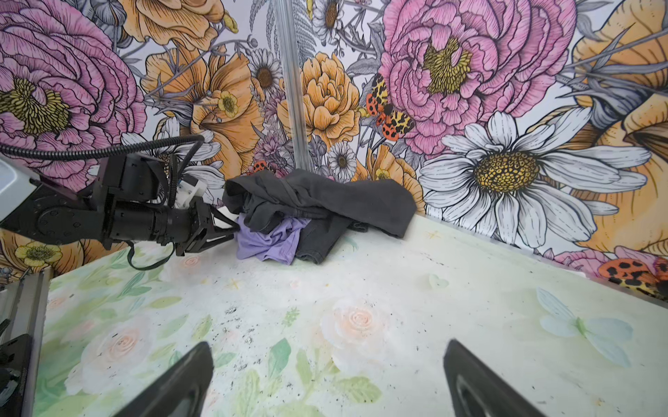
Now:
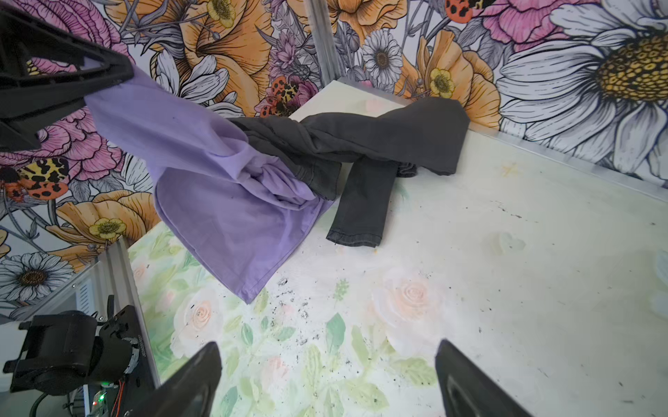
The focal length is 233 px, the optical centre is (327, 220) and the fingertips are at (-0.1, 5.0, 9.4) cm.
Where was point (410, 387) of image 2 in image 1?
[352, 406]
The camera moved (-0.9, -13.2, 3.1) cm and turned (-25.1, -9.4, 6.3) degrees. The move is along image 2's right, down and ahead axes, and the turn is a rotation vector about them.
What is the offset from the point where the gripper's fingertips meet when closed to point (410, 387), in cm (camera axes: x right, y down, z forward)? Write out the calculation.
In image 1: (352, 406)
Lens distortion: small
Corrected for the turn = (352, 406) rotated by (25.1, 9.4, -6.3) degrees = (395, 274)
Parallax in y = 274 − 387 = -113 px
Pixels from centre = 274 − 220 = 54 px
Depth = (focal length × move down − pixels from centre × move ahead) / parallax = (233 × (-13.2) − 54 × 3.1) / (-113) = (-3075.6 − 167.4) / (-113) = -3243 / (-113) = 28.7 cm
Right of the camera ≈ 10.2 cm
Down from the camera ≈ 19.2 cm
Offset = (right, down, depth) − fingertips = (10.2, 19.2, 28.7) − (-0.1, 5.0, 9.4) = (10.3, 14.2, 19.3) cm
Between the fingers? no
